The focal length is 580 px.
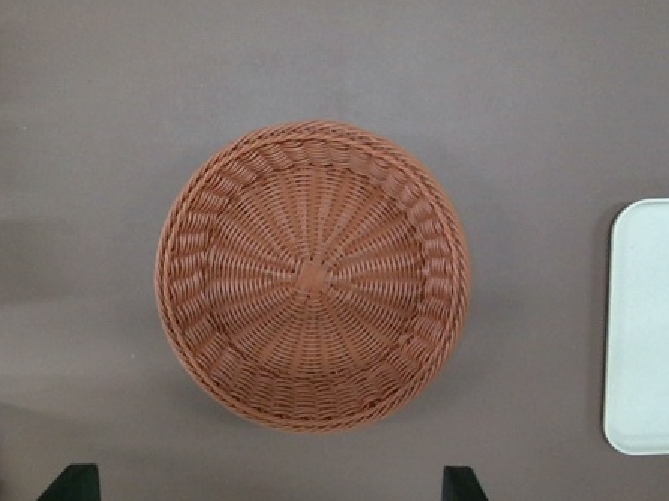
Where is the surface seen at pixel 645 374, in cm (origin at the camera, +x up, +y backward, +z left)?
(-12.9, -60.2, -32.3)

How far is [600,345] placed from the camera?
60.2cm

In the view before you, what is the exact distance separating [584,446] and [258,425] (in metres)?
0.348

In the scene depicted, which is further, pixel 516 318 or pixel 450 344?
pixel 516 318

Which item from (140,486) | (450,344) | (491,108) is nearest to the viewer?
(450,344)

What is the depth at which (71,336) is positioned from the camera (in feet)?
1.982

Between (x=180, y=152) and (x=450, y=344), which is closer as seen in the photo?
(x=450, y=344)

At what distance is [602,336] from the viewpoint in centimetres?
60.0

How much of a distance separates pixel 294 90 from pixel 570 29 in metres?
0.269

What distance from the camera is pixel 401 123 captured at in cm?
58.0

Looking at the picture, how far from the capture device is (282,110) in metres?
0.579

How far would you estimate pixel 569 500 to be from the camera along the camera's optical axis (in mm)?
619

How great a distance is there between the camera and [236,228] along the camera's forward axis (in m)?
0.580

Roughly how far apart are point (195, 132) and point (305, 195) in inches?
4.97

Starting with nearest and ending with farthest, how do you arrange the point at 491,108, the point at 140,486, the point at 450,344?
the point at 450,344 → the point at 491,108 → the point at 140,486

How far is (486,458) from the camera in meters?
0.615

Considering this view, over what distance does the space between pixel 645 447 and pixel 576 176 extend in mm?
296

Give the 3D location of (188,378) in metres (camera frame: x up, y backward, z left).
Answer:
(-0.137, -0.608, 0.156)

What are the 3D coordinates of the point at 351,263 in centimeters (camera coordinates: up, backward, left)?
(-1.3, -58.0, -1.7)

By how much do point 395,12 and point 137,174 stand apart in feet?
0.976

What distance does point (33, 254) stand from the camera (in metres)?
0.596

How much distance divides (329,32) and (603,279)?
36.7 cm

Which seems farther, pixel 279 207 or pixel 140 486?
pixel 140 486
